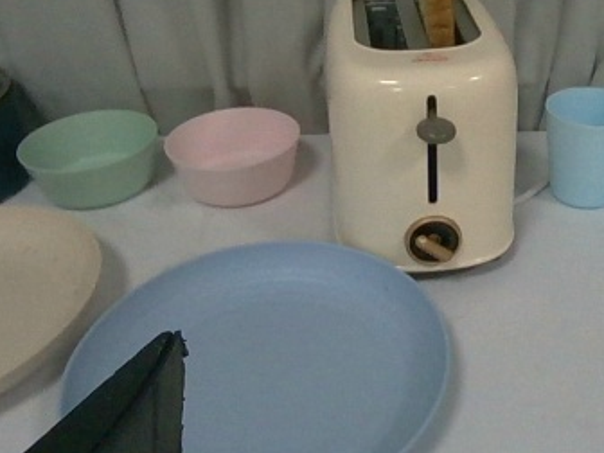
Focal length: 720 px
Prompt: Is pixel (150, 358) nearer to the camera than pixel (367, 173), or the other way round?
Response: Pixel (150, 358)

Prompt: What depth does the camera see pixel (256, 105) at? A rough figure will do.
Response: 699 mm

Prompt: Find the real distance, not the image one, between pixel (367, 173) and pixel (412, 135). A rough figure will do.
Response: 42 mm

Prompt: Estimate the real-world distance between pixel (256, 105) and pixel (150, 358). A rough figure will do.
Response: 619 mm

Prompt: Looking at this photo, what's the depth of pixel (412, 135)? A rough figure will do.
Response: 452 mm

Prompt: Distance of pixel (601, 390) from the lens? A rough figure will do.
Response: 419 mm

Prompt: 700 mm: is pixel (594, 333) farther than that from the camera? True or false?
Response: False

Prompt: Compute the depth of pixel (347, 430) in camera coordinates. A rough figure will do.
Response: 411 mm

